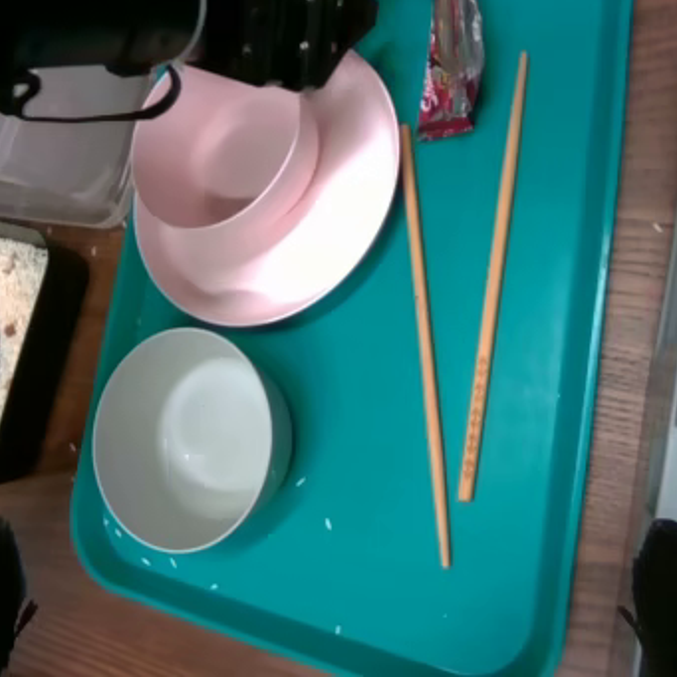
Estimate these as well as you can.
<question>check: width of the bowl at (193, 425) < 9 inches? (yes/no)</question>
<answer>yes</answer>
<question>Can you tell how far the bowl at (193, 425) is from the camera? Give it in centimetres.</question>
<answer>roughly 39.8 centimetres</answer>
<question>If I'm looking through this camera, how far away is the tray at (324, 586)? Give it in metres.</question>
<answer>roughly 0.349 metres</answer>
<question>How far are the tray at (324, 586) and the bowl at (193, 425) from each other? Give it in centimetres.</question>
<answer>roughly 12.3 centimetres</answer>
